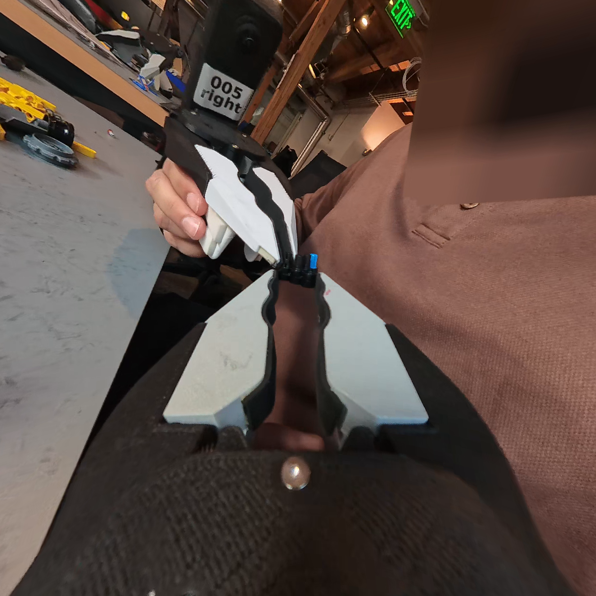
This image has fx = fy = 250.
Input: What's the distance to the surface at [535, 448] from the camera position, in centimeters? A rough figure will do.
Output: It's 12 centimeters away.
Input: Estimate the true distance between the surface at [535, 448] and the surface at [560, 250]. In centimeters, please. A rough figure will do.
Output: Best guess: 11 centimeters.
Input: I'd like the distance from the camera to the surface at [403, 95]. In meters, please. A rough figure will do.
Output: Roughly 4.08 meters from the viewpoint.
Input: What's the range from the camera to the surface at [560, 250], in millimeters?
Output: Roughly 144 millimeters from the viewpoint.
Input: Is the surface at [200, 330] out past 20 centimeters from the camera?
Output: no
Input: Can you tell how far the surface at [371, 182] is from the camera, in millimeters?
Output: About 282 millimeters from the camera.
